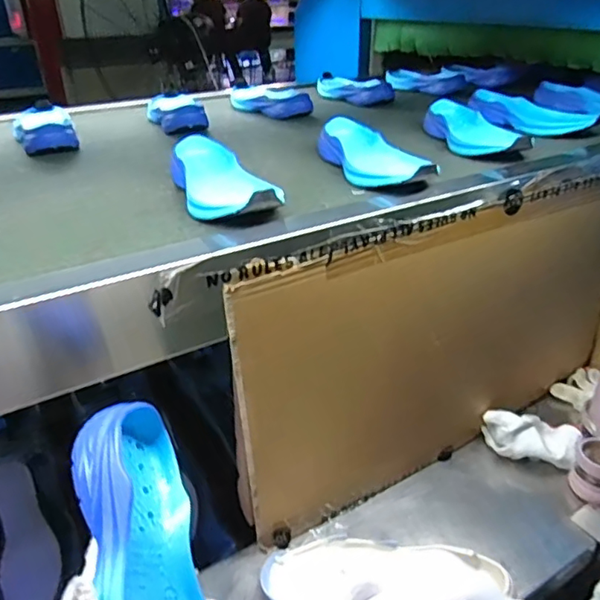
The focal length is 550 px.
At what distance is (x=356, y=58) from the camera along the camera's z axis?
1.495 metres

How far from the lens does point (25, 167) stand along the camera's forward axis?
77.7 cm

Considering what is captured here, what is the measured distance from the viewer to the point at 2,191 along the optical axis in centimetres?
68.8

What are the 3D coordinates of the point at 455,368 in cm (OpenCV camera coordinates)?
(22.5, 10.0, 80.0)

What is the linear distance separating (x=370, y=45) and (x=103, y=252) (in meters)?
1.232

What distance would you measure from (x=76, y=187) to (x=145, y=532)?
1.559 ft

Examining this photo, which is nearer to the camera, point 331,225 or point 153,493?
point 153,493

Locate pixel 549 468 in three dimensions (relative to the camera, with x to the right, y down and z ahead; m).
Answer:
(0.381, 0.257, 0.844)

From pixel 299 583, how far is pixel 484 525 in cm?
27.8

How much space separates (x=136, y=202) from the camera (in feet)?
2.085

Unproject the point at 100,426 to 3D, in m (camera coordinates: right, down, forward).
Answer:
(-0.138, 0.087, 0.381)

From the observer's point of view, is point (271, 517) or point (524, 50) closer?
point (271, 517)

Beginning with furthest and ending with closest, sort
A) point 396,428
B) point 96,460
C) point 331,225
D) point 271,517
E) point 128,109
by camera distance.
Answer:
point 128,109, point 396,428, point 271,517, point 331,225, point 96,460

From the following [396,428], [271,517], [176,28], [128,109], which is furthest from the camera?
[176,28]

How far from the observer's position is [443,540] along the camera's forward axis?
0.723m

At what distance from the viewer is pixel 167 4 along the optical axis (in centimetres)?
185.9

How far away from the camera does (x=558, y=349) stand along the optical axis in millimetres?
944

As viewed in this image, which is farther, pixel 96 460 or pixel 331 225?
pixel 331 225

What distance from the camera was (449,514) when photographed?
0.772m

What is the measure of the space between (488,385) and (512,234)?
0.830 ft

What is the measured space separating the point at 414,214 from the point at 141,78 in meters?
1.773

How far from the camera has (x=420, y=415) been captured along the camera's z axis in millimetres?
803

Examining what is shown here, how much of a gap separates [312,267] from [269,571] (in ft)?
1.249
